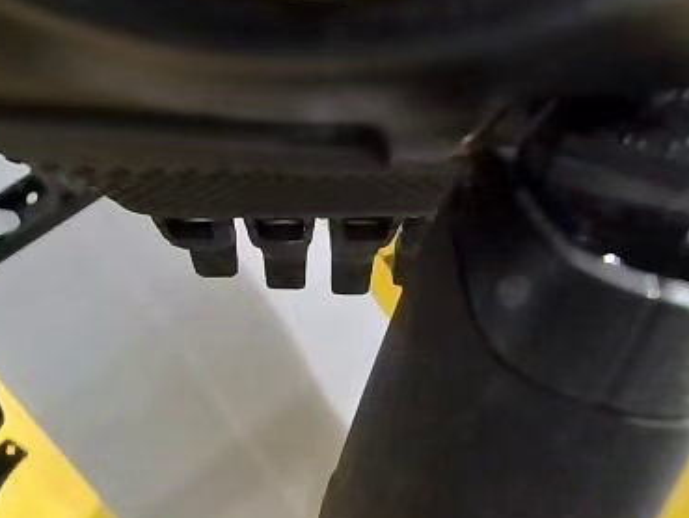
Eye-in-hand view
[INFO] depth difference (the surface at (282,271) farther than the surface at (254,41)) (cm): 11.1
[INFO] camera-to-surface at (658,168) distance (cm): 5.0
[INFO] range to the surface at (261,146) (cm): 5.7
